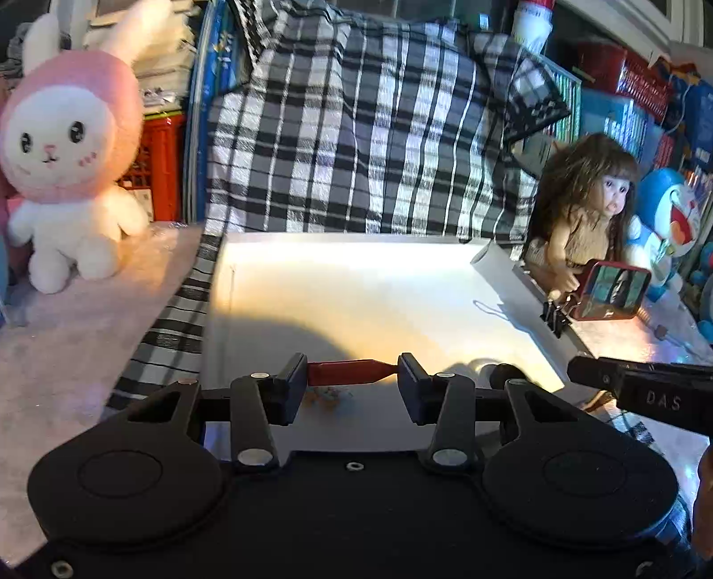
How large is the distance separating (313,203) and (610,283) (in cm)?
37.3

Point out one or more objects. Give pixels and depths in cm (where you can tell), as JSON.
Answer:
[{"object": "white low-walled tray", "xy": [356, 247], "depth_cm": 33.4}, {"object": "pink bunny plush", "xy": [67, 169]}]

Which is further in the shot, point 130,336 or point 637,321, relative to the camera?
point 637,321

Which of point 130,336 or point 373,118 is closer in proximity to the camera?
point 130,336

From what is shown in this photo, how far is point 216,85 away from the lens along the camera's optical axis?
0.305 metres

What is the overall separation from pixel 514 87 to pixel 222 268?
0.360 meters

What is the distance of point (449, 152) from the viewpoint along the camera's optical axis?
362 millimetres

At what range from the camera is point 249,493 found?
4.9 centimetres

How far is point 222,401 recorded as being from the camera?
8.6 cm

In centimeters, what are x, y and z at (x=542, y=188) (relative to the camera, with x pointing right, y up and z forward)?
(26.0, 12.7, 39.5)

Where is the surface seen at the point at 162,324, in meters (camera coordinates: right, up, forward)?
(-0.150, -0.034, 0.229)

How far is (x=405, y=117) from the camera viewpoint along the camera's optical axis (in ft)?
1.103

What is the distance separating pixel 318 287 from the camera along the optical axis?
300 mm

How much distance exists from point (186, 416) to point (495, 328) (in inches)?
11.26

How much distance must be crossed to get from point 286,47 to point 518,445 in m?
0.386

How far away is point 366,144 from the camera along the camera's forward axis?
0.338 meters

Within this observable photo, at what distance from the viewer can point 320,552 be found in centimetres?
3.7

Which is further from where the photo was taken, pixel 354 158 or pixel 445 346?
pixel 354 158
